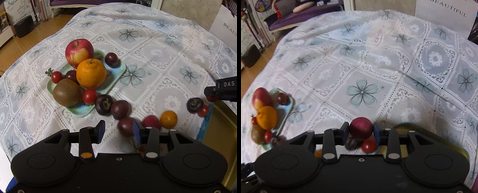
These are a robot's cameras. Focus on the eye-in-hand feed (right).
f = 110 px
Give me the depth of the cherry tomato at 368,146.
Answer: roughly 7.0 in
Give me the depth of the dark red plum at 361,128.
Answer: roughly 5.0 in
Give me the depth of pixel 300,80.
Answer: roughly 12.0 in
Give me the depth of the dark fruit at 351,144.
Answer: roughly 7.1 in
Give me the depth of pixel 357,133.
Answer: roughly 4.9 in
